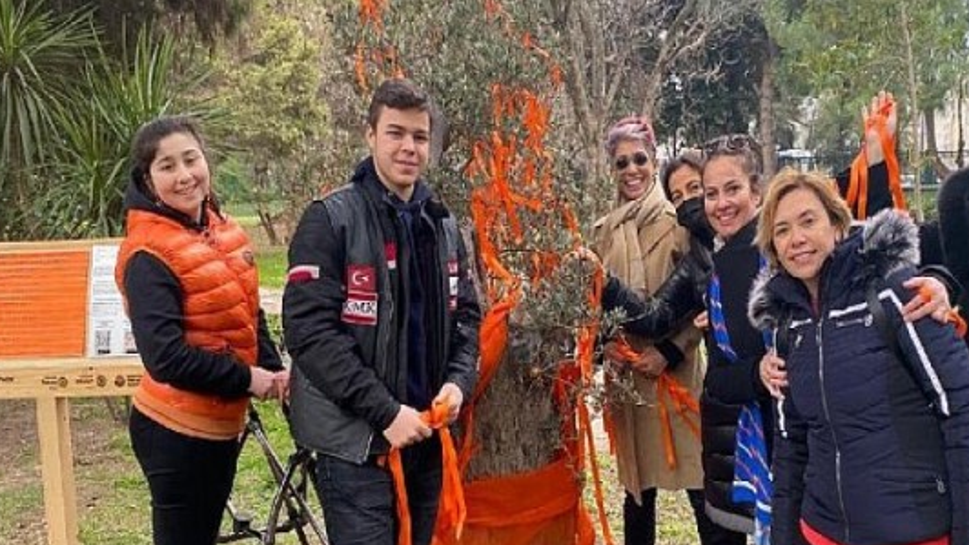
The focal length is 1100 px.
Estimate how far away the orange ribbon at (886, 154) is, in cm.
337.9
